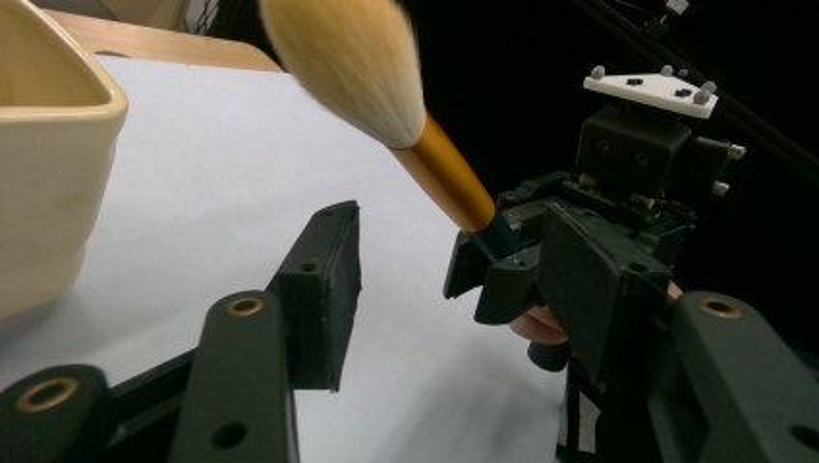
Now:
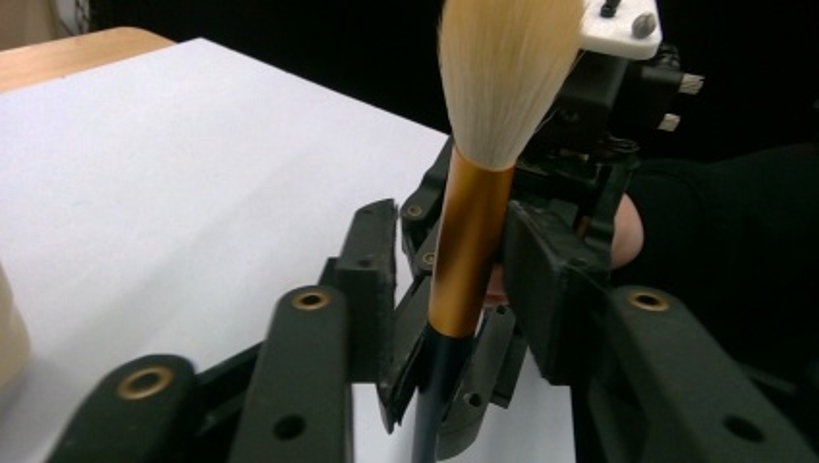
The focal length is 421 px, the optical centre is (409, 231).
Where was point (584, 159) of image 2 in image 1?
moved
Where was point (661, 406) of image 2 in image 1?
on the gripper
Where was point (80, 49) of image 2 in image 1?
[206, 47]
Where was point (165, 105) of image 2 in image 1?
[260, 117]
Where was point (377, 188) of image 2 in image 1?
[415, 259]
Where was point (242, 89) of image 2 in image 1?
[327, 129]
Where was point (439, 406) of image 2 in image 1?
moved
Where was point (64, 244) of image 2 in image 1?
[135, 199]
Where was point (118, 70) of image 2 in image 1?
[233, 75]
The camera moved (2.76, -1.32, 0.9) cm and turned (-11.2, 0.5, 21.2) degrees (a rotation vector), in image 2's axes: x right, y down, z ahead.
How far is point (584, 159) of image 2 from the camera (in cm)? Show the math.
Match in image 1: it moved, so can't triangulate
Depth by eye ≈ 15.9 cm
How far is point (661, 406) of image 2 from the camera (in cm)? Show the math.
Match in image 1: it moves with the camera, so can't triangulate
Depth by eye ≈ 5.2 cm
